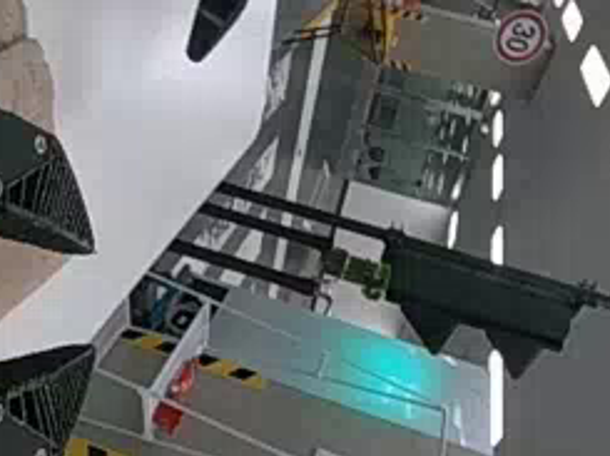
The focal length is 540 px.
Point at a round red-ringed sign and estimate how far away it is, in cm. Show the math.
Location: (524, 36)
Edges: (496, 37), (546, 37)
Span in the image = 546 - 496 = 50 px
Actual span ≈ 52.6 cm
Distance = focal length * actual span / span in the image = 540 * 52.6 / 50 = 568.1 cm
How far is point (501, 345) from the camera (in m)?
2.18
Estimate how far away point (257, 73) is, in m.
0.81
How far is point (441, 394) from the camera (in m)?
2.54
